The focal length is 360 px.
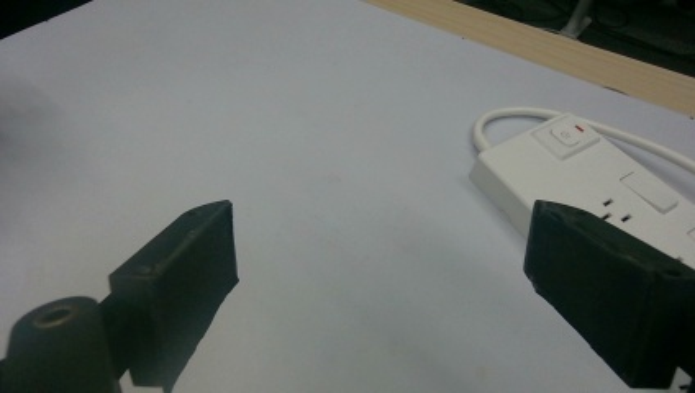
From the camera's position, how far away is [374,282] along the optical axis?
0.716 feet

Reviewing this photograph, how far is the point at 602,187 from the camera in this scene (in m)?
0.220

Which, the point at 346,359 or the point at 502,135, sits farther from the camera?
the point at 502,135

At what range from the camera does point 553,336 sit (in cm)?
19.6

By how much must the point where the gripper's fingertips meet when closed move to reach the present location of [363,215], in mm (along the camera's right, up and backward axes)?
(2, -7, -134)

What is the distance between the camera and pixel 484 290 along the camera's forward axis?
213 millimetres

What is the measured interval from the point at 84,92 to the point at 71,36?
11.4cm

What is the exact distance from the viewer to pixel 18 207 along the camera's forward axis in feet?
0.864

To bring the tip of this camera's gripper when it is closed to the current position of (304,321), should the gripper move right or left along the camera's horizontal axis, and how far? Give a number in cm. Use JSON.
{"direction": "left", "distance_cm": 3.4}

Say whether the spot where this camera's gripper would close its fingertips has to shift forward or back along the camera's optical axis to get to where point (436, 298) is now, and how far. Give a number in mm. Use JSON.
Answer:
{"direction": "forward", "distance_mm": 99}

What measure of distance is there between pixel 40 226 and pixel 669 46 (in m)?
1.987

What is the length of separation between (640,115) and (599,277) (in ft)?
0.963

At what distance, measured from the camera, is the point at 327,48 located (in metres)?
0.361

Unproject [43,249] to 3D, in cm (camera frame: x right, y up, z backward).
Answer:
(-20.6, -3.7, -24.0)

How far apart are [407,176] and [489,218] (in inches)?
2.53

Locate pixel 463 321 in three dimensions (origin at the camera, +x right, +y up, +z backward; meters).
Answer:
(0.066, -0.072, -0.203)

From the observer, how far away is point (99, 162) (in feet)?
0.937

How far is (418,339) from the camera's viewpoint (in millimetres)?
198

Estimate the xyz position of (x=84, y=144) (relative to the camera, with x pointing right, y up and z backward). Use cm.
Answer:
(-22.2, 4.3, -29.9)

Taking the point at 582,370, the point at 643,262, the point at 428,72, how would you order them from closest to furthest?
the point at 643,262
the point at 582,370
the point at 428,72

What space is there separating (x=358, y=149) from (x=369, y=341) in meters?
0.144

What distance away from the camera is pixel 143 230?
0.246 m

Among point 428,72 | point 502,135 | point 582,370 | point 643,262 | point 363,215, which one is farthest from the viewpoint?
point 428,72

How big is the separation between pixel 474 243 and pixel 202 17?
39.1cm

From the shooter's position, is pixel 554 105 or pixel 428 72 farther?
pixel 428 72

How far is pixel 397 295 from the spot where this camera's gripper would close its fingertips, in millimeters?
116

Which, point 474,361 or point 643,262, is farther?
point 474,361
